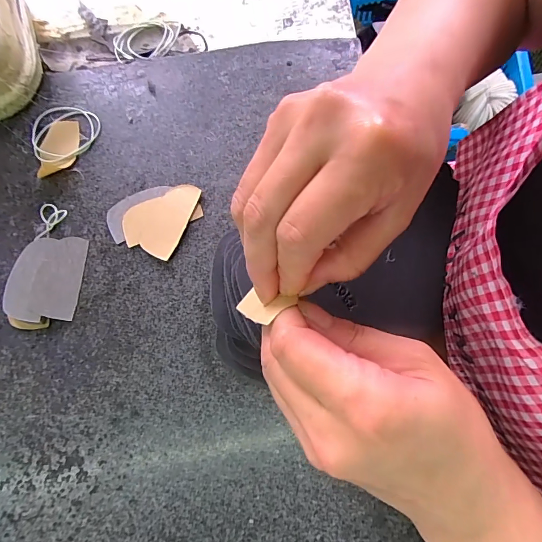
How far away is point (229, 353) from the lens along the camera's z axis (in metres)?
0.280

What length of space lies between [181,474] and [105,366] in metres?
0.102

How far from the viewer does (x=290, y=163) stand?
13.8cm

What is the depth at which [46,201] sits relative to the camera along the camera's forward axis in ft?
1.061

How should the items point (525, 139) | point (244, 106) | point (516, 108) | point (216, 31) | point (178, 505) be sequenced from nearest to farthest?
point (525, 139)
point (516, 108)
point (178, 505)
point (244, 106)
point (216, 31)

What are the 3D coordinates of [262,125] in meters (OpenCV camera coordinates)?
(-0.008, -0.138, 0.338)

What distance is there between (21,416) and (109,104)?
11.26 inches

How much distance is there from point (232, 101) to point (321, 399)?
0.298m

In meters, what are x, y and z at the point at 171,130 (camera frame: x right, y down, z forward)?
(-0.094, -0.133, 0.337)

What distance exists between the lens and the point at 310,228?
136mm

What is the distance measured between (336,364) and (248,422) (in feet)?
0.525

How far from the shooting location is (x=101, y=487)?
0.270m

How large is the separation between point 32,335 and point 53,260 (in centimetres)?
6.5

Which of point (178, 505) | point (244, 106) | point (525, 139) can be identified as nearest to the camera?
point (525, 139)

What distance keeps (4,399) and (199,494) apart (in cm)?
17.3

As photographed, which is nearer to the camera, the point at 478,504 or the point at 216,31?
the point at 478,504

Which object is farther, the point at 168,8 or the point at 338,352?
the point at 168,8

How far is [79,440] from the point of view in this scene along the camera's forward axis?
0.911ft

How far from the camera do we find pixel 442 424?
0.139 m

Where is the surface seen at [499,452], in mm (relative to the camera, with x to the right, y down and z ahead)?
(99, 78, 154)

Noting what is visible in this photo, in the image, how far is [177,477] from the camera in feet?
0.884

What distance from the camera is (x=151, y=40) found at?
0.387m

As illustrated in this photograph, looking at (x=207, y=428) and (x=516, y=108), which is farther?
(x=207, y=428)
